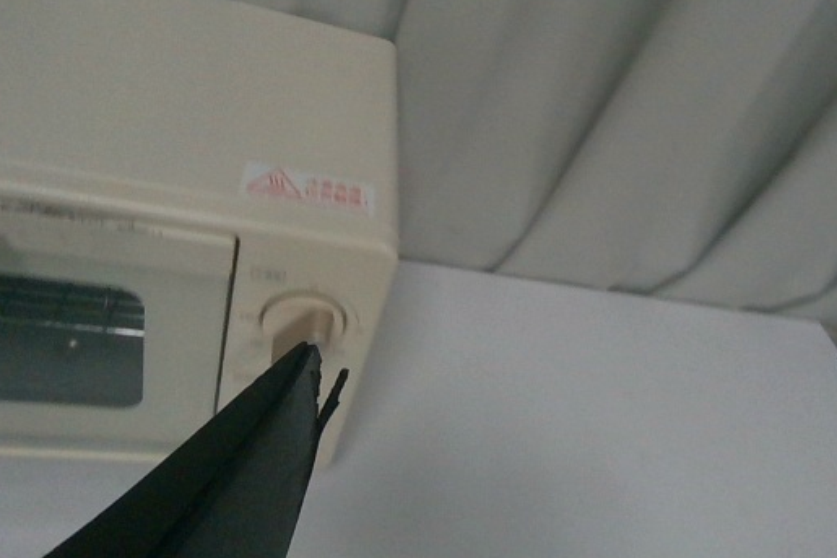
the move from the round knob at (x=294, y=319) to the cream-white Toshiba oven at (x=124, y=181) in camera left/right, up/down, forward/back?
left: 5.1cm, up: 5.8cm and back: 3.9cm

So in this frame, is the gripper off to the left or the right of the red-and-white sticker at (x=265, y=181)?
right

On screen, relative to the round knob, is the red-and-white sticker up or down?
up

